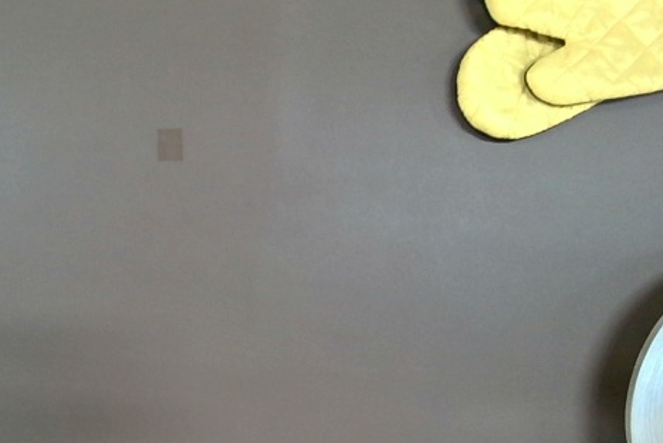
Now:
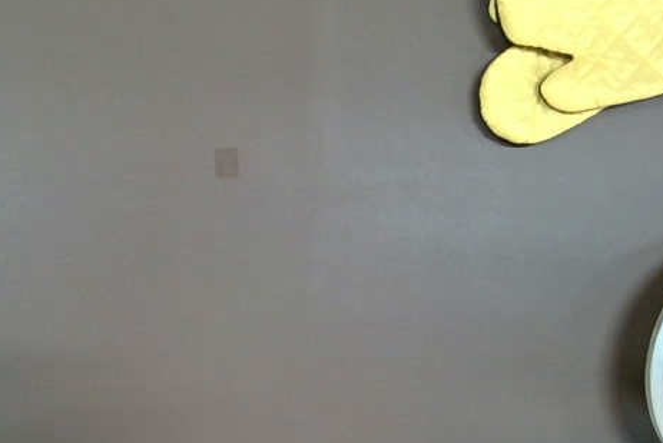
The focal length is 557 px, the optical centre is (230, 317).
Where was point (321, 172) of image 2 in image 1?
[275, 160]
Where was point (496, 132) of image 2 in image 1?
[473, 124]
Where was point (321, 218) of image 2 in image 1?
[273, 211]
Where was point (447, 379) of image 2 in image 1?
[406, 397]
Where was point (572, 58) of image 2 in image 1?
[563, 43]
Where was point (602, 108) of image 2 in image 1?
[595, 102]
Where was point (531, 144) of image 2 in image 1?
[513, 139]
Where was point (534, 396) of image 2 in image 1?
[502, 421]
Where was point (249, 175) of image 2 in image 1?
[195, 160]
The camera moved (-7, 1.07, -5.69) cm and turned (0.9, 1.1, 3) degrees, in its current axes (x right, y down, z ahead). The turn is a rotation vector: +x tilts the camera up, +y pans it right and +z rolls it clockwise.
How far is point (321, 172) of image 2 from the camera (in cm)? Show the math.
Same point in image 1: (275, 160)
Lens distortion: small
With the camera's turn undone = (275, 160) rotated by (-0.9, -1.1, -3) degrees = (256, 168)
Shift in x = 256 - 321 = -65 px
Pixels from centre = 256 - 230 = 26 px
Depth = (focal length * move right - pixels from centre * move ahead) / shift = (557 * (-7) - 26 * (-5.69)) / (-65) = (-3899 - (-147.94)) / (-65) = -3751.06 / (-65) = 57.7 cm
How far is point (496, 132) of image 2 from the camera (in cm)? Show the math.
Same point in image 1: (473, 124)
Lens distortion: small
With the camera's turn undone = (473, 124) rotated by (-0.9, -1.1, -3) degrees = (449, 123)
Shift in x = 449 - 496 = -47 px
Pixels from centre = 449 - 230 = 219 px
Depth = (focal length * move right - pixels from centre * move ahead) / shift = (557 * (-7) - 219 * (-5.69)) / (-47) = (-3899 - (-1246.11)) / (-47) = -2652.89 / (-47) = 56.4 cm
